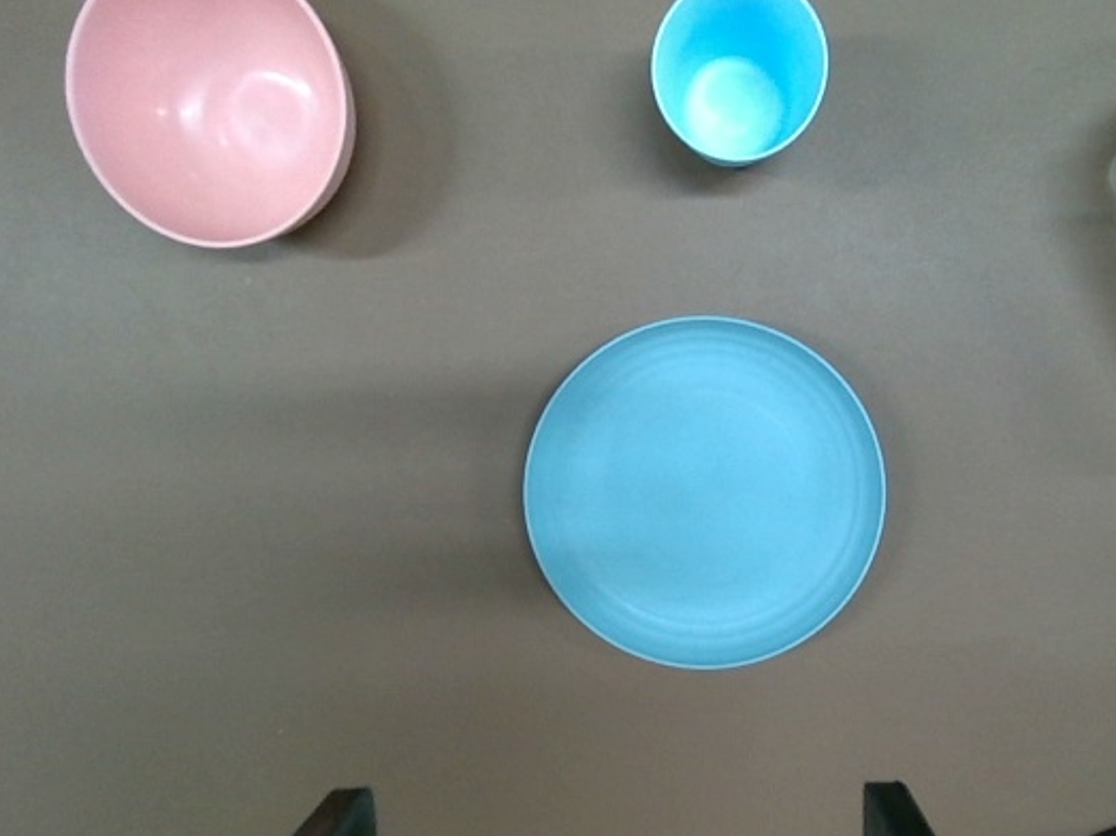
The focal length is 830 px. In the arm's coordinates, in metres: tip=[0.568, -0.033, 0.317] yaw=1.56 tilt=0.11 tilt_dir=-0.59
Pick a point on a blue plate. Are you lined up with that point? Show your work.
Blue plate: pixel (705, 491)
Where the gripper would land: (685, 484)
Error right in the picture ≈ 0.011 m
Error up in the picture ≈ -0.005 m
Picture right, in the arm's axes = (cos(yaw), sin(yaw)) = (cos(1.56), sin(1.56)) = (0.011, 1.000)
Picture up, in the arm's axes = (-sin(yaw), cos(yaw)) = (-1.000, 0.011)
Move = error right × picture right + error up × picture up = 0.011 × (0.011, 1.000) + (-0.005) × (-1.000, 0.011) = (0.005, 0.011) m
Goal = tip + move = (0.568, -0.033) + (0.005, 0.011) = (0.573, -0.022) m
Length of the move = √(0.005² + 0.011²) = 0.012 m
Lined up (within 0.02 m)? 0.012 < 0.02, so yes
